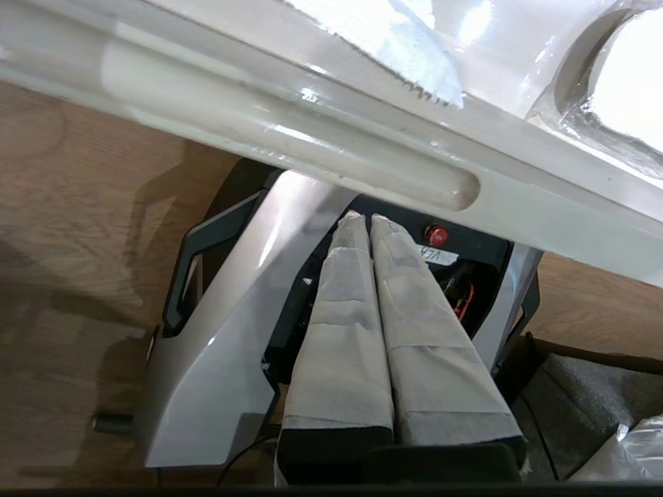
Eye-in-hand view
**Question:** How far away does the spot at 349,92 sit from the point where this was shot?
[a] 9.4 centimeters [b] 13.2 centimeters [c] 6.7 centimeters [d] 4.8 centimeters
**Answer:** b

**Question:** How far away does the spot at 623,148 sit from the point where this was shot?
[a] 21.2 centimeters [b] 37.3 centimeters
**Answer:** b

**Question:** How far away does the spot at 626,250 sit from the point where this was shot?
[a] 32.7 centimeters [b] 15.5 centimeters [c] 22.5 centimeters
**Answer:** b

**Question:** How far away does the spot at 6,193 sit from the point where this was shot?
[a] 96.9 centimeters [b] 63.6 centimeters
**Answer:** b

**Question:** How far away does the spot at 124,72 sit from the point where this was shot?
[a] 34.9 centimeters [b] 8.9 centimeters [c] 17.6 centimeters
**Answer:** b

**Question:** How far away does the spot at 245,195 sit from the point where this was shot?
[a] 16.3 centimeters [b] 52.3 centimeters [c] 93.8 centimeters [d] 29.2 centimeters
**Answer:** b

